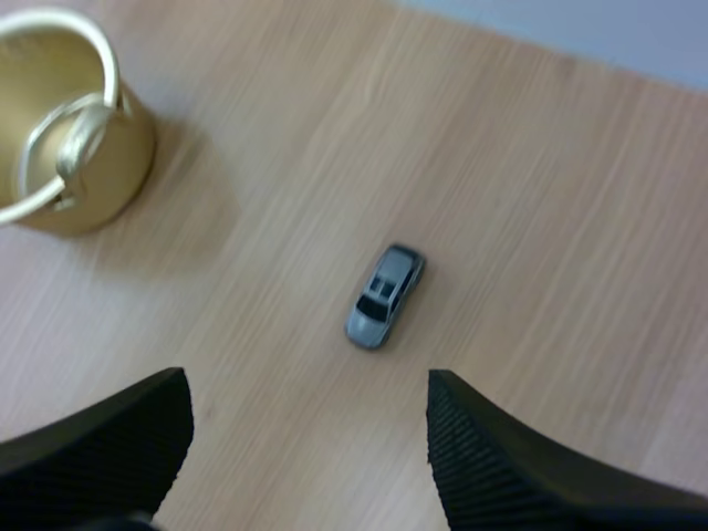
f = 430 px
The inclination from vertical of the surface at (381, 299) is 79 deg.
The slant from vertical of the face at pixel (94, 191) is 17 deg.
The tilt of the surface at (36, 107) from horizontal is 73 deg.
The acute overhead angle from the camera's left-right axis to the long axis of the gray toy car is 60 deg.
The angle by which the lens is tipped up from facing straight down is 19 deg.
